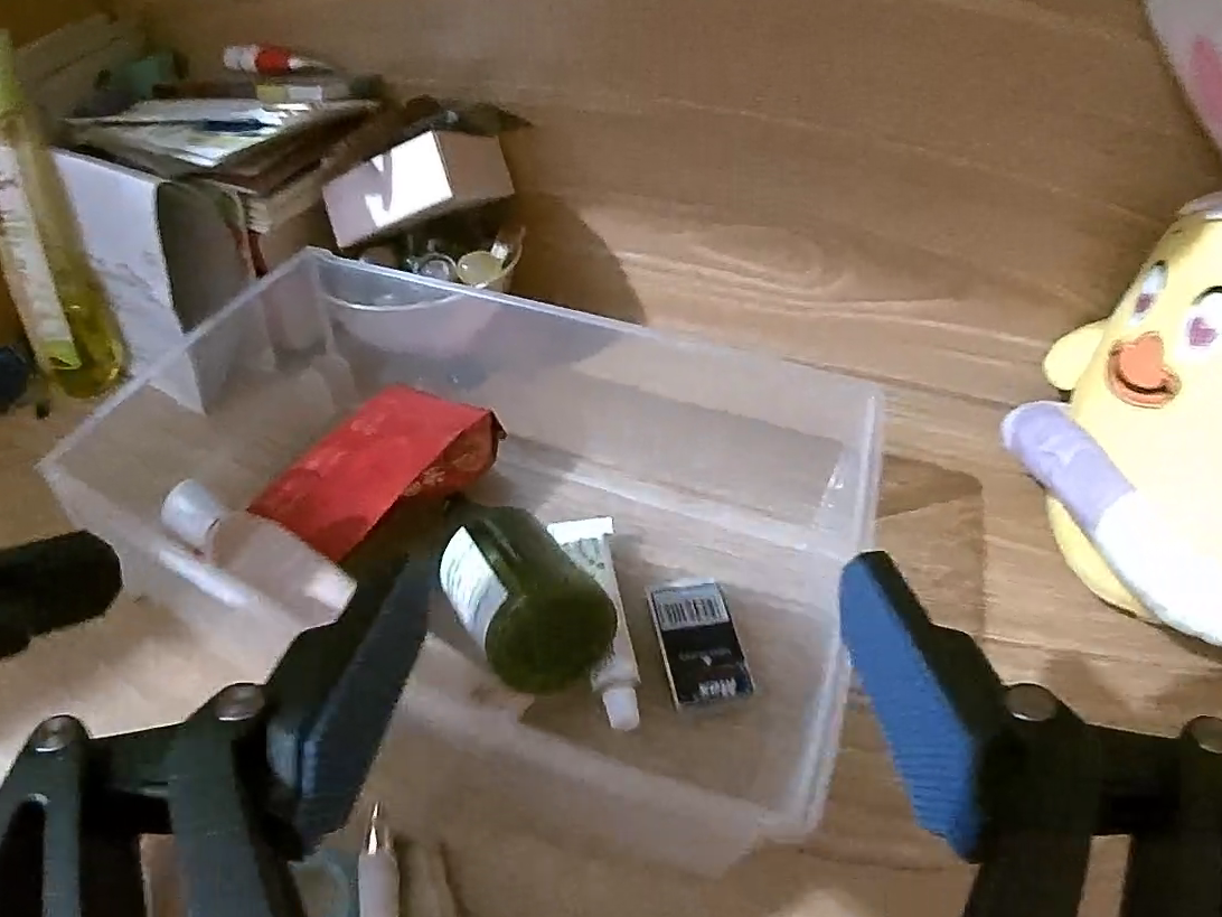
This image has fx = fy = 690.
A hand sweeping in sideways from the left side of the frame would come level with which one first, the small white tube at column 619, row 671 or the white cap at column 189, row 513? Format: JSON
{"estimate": "the white cap"}
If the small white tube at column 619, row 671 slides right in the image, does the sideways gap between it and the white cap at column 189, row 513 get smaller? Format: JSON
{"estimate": "no"}
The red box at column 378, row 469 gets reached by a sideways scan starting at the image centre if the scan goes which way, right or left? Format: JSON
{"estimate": "left"}
